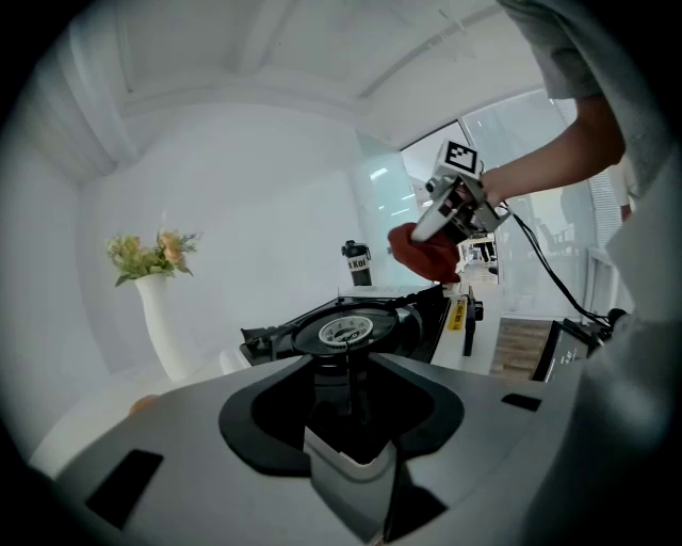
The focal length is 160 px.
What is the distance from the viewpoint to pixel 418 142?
1.68m

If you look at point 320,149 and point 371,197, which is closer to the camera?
point 320,149

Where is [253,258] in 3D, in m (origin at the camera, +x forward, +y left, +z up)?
(0.911, 0.542, 0.102)

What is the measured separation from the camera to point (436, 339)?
13.2 cm

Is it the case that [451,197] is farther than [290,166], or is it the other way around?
[290,166]

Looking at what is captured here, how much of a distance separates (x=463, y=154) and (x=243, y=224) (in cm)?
105.6

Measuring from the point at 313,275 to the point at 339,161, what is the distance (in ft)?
3.43

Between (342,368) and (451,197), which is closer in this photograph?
(342,368)

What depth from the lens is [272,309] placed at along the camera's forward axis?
3.190 ft

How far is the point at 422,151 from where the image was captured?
1.77m

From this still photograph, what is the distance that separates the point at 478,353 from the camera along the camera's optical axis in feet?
0.51

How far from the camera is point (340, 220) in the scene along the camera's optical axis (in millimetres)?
1273

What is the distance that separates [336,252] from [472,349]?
1.14 meters

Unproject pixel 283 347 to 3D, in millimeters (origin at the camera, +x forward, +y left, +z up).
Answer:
(168, 65, -82)

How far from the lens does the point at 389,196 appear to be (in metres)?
1.64

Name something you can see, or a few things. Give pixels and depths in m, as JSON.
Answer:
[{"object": "cloth", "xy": [426, 255], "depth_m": 0.230}, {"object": "round burner", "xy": [347, 327], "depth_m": 0.188}]

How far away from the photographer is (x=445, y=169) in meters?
0.19

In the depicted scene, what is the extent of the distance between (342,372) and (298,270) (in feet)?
3.30
